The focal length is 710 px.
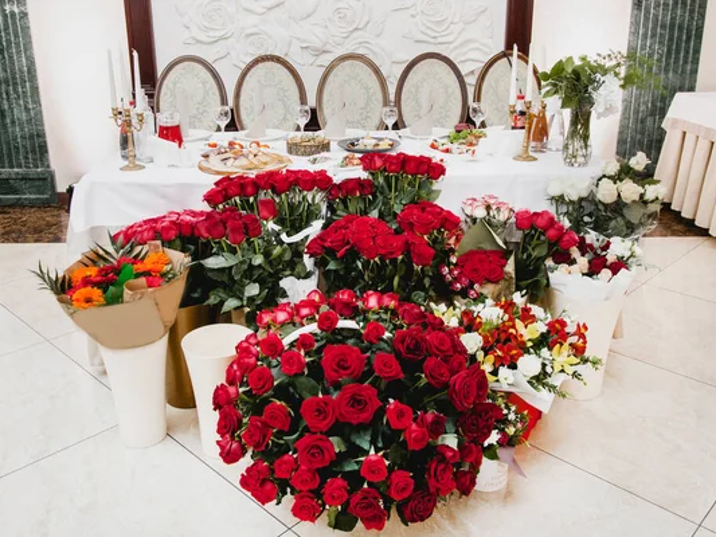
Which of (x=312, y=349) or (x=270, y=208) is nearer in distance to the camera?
(x=312, y=349)

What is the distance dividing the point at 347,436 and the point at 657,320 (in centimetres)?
185

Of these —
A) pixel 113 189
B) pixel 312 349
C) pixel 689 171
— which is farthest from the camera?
pixel 689 171

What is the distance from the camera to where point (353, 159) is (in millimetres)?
2531

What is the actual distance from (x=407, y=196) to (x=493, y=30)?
246cm

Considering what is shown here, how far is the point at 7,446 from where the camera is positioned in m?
2.07

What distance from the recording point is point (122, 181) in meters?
2.37

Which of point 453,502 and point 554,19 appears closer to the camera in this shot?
point 453,502

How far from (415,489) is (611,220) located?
4.30 feet

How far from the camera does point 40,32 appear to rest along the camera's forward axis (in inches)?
171

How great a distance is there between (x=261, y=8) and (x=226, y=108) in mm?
1545

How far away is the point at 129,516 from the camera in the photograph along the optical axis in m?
1.78

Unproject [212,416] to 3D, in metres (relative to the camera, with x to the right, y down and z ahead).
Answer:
(-0.39, 0.40, 1.93)

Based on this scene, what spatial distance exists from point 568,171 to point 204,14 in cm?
264

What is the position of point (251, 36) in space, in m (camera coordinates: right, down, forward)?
(-0.63, -1.37, 4.24)

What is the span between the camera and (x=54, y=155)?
15.1 ft

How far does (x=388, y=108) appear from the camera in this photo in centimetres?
292

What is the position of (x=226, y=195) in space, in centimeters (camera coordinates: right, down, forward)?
(-39, -22, 211)

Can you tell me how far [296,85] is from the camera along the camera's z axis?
3620 millimetres

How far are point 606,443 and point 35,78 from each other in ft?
12.9

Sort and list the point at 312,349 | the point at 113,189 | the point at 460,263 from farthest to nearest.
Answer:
the point at 113,189 → the point at 460,263 → the point at 312,349

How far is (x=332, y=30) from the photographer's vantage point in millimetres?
4259

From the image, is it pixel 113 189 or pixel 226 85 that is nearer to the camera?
pixel 113 189
